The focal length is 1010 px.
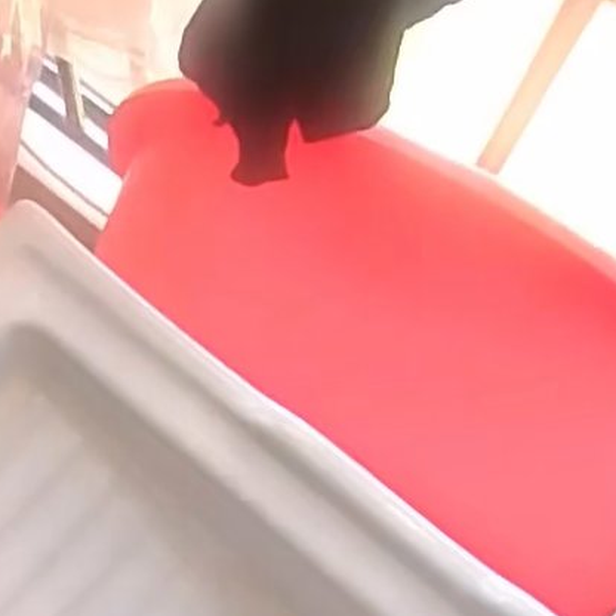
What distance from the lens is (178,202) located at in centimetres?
65.3

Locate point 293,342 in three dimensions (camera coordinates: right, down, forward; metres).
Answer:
(-0.010, 0.022, 0.638)

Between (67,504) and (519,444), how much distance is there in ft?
0.91

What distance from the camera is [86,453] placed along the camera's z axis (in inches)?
21.42

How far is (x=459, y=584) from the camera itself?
1.561ft

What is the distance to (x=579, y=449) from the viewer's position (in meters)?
0.63

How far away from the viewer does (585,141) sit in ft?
2.08

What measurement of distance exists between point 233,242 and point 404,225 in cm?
12.0

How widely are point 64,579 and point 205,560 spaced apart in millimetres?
79

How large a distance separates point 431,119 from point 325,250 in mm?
180

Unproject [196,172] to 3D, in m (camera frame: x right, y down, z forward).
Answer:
(-0.071, -0.084, 0.631)

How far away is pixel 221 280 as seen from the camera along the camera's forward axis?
25.30 inches

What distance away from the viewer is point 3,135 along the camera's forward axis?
0.67 metres

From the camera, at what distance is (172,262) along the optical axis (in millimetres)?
673

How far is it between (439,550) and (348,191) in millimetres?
189

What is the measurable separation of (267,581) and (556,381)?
20.3 cm

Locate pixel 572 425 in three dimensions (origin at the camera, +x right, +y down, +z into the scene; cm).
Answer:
(15.3, 7.1, 62.2)

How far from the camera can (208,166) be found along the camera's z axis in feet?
2.03
